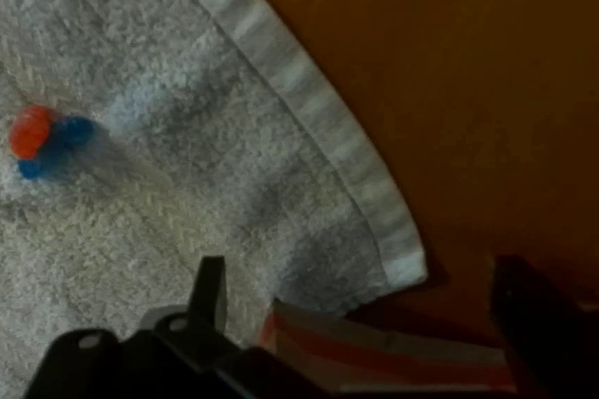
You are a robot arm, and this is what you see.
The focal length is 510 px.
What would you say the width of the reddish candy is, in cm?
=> 1.2 cm.
